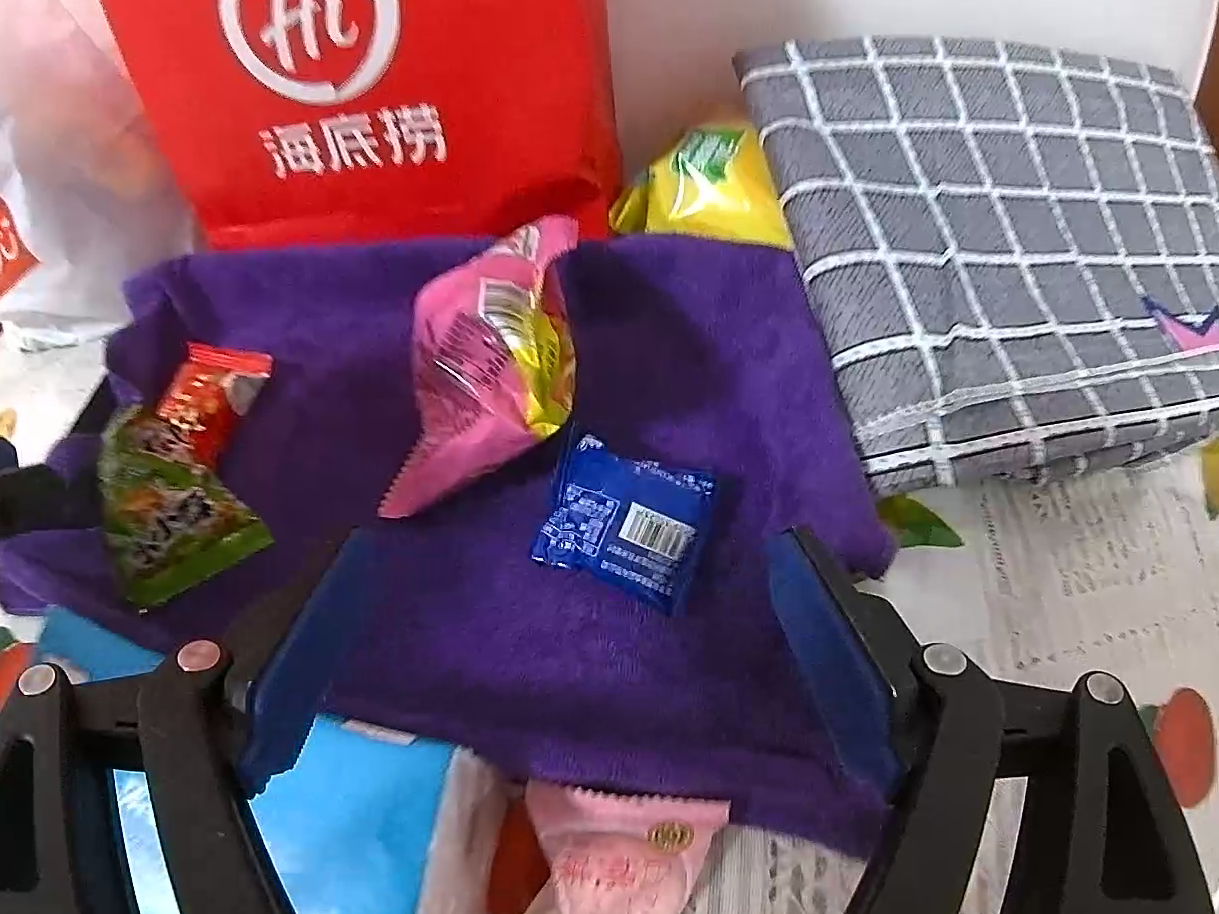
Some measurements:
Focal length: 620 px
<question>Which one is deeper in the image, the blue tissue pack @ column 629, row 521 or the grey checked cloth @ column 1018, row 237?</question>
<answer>The grey checked cloth.</answer>
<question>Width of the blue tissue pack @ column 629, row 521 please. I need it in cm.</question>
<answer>5.2 cm.</answer>
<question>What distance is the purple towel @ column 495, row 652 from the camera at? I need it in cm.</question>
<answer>18.4 cm.</answer>
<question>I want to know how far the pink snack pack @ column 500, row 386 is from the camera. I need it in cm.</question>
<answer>19.9 cm.</answer>
